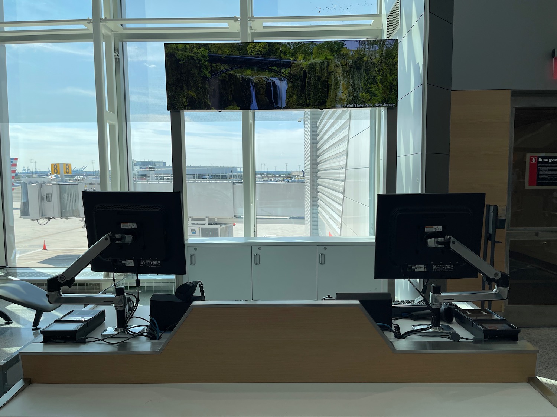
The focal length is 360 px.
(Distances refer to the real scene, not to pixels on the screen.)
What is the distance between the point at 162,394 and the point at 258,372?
0.37m

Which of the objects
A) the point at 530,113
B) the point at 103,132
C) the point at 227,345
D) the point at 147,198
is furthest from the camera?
the point at 103,132

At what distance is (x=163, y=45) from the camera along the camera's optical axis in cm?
457

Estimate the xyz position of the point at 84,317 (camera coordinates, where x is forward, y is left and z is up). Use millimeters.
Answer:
(1735, 944, -529)

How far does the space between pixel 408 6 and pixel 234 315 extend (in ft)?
11.5

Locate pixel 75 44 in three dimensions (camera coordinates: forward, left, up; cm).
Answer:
(448, 255, 206)

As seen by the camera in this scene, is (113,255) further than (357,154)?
No

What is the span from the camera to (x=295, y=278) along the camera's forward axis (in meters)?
3.76

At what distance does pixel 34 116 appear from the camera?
464 cm

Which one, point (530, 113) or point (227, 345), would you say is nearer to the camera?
point (227, 345)

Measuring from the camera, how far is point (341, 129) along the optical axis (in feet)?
15.7

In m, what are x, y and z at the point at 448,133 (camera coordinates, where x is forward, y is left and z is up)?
(3.29, -1.57, 0.69)

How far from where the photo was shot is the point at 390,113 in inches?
140

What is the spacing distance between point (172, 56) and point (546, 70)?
11.5 feet

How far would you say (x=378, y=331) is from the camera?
1391mm

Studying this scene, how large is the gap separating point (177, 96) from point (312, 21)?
199 centimetres

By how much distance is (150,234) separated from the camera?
5.51ft

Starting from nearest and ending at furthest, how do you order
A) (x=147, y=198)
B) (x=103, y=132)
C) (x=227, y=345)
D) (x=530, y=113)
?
(x=227, y=345), (x=147, y=198), (x=530, y=113), (x=103, y=132)

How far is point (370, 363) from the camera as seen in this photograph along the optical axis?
4.61 ft

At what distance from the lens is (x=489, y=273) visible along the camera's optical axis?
1574 mm

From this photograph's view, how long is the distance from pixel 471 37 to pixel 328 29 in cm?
174

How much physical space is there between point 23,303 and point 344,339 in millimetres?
2882

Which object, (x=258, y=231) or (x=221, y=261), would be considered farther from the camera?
(x=258, y=231)
